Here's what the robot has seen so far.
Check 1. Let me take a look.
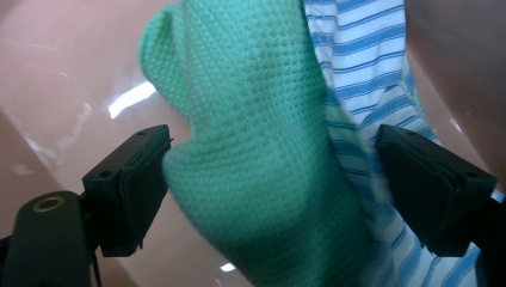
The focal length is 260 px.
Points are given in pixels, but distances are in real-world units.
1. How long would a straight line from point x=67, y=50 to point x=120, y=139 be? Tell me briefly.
roughly 50 millimetres
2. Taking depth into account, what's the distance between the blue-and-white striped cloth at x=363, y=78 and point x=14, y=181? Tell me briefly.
roughly 167 millimetres
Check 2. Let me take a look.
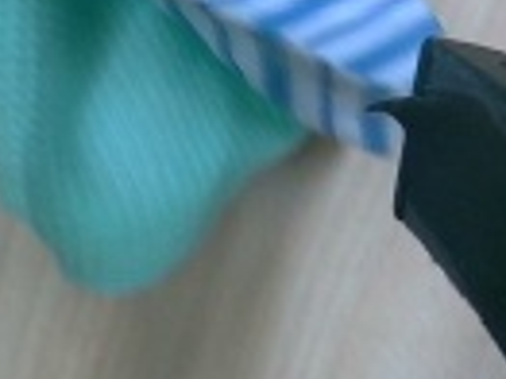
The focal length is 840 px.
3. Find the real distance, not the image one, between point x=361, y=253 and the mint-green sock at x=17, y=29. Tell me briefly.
Roughly 87 millimetres.
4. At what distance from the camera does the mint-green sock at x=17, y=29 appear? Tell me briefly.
About 130 millimetres from the camera.
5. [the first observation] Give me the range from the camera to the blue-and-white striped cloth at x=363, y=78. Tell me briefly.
I'd say 100 millimetres.
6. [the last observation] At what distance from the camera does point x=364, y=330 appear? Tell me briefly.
181 millimetres, roughly.
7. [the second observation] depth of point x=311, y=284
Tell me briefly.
Somewhere near 181 millimetres.
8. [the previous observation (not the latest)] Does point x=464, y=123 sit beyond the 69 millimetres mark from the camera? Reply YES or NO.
YES
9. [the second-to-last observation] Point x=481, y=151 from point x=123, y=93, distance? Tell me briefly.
Approximately 173 millimetres.
